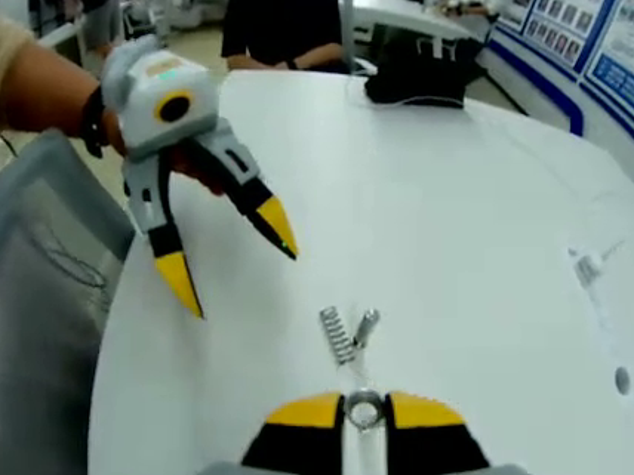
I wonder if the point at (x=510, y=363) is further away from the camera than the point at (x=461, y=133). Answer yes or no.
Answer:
no
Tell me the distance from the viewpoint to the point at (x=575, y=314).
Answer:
11 inches
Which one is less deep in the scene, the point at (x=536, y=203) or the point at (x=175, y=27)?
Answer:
the point at (x=536, y=203)
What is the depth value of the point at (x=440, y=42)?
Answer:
64 inches
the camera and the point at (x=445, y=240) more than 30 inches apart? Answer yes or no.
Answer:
no
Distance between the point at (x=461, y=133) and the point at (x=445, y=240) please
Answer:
12 inches
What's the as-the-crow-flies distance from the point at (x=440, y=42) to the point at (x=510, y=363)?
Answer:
82 inches
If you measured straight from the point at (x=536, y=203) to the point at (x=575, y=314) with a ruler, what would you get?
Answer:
8 inches
